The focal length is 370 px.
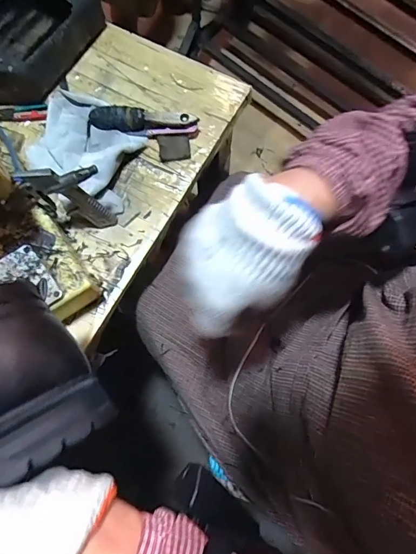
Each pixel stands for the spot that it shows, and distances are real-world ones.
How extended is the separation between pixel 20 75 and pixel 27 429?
457mm

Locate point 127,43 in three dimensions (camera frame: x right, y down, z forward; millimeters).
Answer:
(-122, -353, 566)

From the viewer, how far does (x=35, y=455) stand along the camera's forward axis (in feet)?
0.746

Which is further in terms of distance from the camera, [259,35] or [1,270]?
[259,35]

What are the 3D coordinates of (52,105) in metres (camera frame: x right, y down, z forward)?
(-0.212, -0.235, 0.512)

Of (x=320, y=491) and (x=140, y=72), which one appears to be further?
(x=140, y=72)

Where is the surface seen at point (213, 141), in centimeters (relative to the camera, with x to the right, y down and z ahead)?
(0.8, -18.8, 52.1)

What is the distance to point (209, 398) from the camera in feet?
1.518

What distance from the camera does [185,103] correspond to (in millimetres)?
539

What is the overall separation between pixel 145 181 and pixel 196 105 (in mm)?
140

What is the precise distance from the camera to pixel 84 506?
20.7 centimetres

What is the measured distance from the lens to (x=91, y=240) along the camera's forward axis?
48.0 cm

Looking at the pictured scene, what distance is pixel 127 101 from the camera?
539 mm

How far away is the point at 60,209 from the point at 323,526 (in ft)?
1.518

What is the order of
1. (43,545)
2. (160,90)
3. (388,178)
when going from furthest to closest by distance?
(160,90)
(388,178)
(43,545)

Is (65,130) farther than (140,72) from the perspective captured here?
No

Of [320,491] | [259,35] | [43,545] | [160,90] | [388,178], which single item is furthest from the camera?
[259,35]

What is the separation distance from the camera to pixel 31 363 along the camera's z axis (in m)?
0.256

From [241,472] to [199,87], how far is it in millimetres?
519

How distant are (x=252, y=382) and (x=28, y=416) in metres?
0.269

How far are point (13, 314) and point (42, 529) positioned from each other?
0.447 ft

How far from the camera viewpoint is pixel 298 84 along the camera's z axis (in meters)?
1.153

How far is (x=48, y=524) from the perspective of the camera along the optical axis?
0.194 metres
